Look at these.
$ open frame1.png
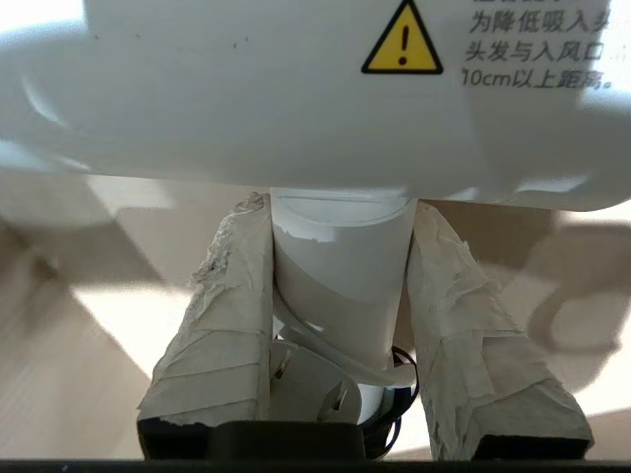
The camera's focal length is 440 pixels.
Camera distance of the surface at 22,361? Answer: 147 mm
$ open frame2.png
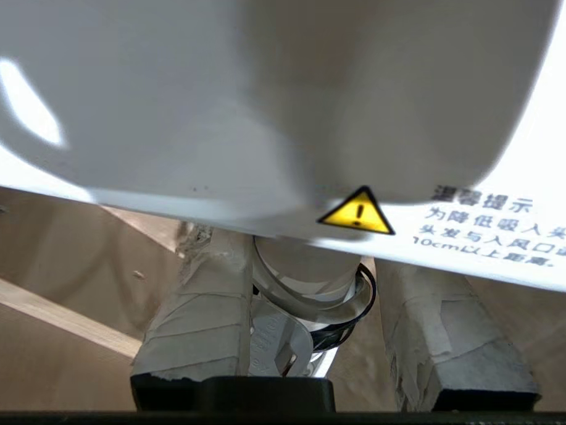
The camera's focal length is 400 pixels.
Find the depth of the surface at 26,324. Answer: 236 mm
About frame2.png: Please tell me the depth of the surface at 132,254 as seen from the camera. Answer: 323 mm
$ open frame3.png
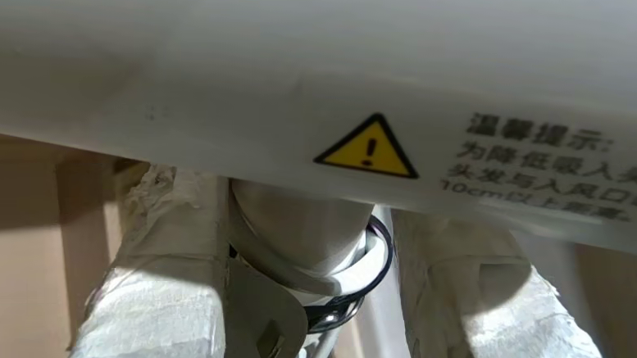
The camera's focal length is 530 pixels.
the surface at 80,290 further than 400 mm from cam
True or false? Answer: true
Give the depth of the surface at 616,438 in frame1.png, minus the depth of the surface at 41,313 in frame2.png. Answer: -65 mm
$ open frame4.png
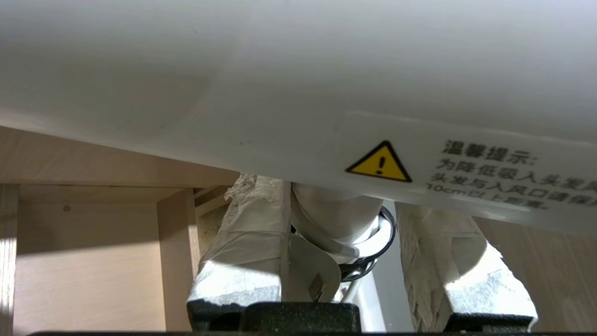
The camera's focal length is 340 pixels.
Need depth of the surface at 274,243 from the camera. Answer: 90 mm
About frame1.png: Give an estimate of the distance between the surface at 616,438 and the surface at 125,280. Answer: 203 mm
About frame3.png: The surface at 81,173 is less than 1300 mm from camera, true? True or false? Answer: true
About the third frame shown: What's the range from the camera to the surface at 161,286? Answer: 86 mm
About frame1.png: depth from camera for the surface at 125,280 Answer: 170 mm
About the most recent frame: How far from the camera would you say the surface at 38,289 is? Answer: 559 mm
